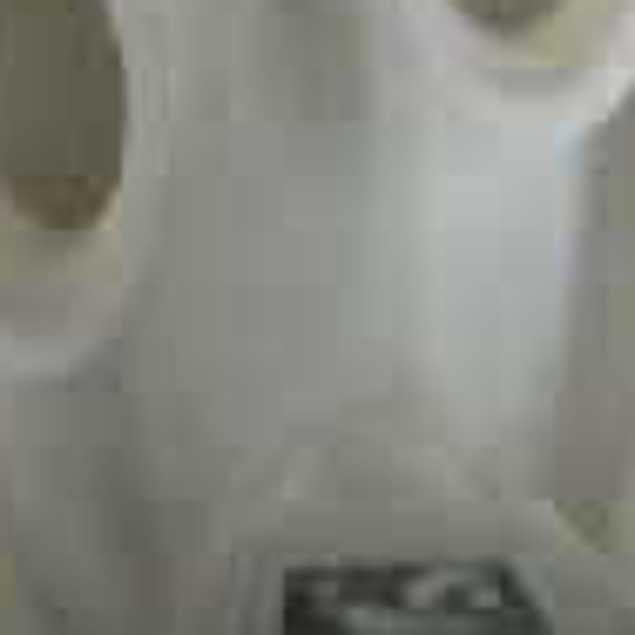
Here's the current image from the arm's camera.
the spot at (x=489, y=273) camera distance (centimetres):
14
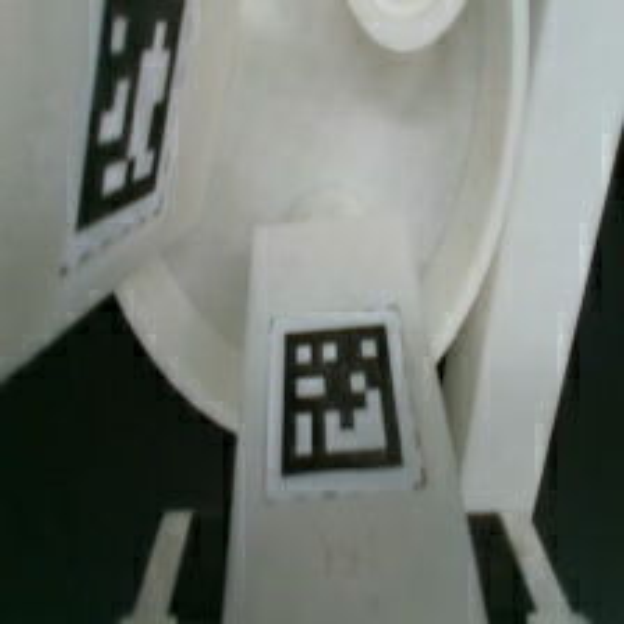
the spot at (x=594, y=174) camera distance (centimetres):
10
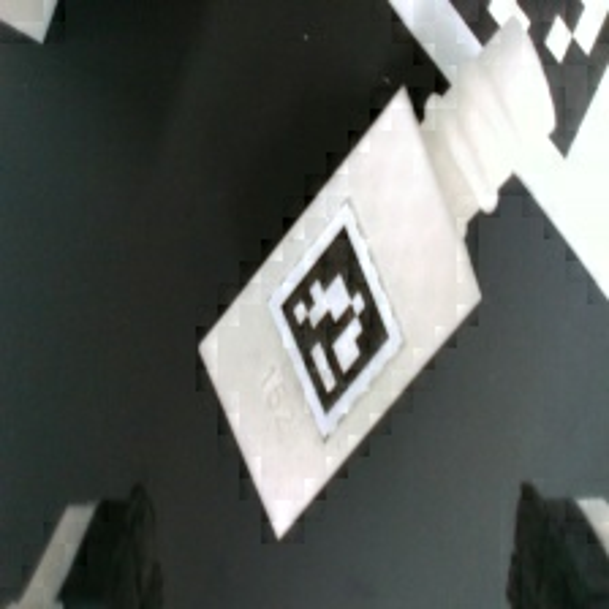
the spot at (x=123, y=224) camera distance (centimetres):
14
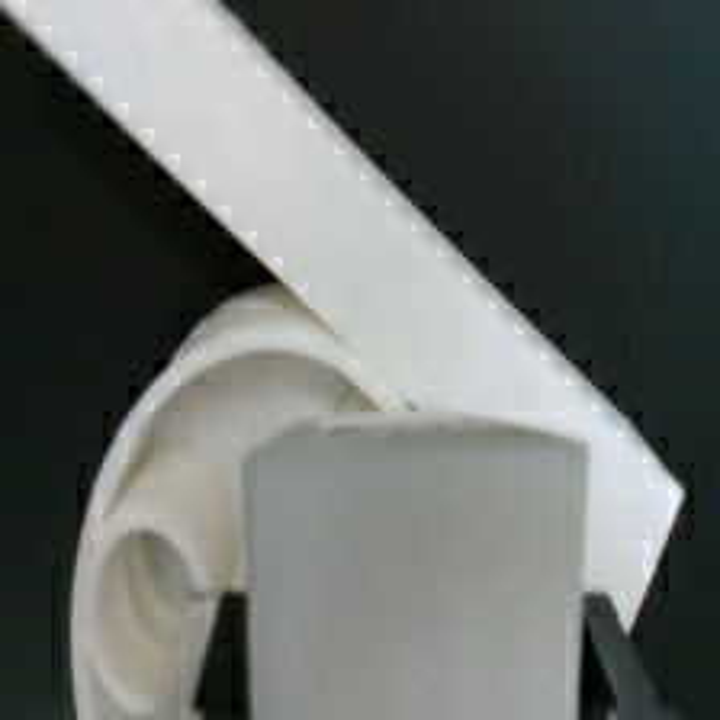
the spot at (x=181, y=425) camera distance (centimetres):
14
